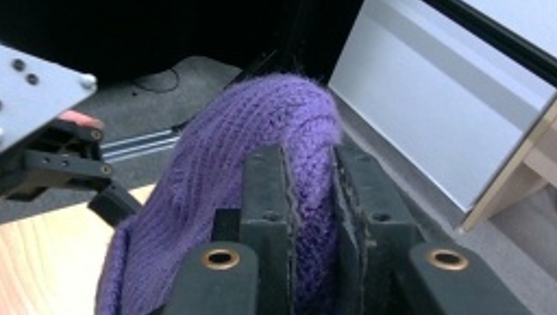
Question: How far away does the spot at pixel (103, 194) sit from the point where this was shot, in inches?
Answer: That's 10.4 in.

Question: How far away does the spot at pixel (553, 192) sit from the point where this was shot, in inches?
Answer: That's 71.9 in.

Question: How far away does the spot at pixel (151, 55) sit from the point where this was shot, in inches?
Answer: That's 62.6 in.

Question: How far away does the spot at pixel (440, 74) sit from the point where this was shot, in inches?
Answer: That's 57.6 in.

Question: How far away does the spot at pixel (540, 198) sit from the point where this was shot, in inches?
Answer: That's 69.9 in.

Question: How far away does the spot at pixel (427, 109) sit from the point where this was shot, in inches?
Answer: That's 60.5 in.

